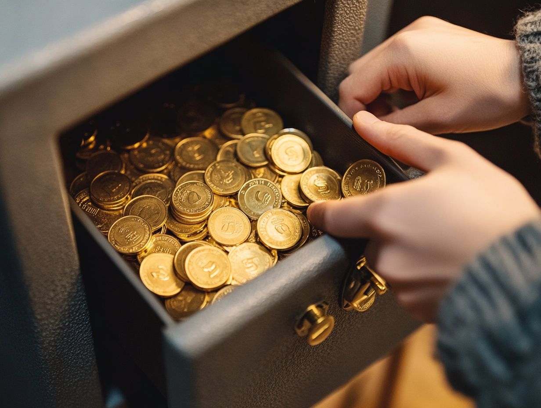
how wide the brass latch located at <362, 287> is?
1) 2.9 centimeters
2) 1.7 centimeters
2) 1.7 centimeters

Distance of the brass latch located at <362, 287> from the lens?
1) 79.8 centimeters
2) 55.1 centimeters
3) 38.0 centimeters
3) 38.0 centimeters

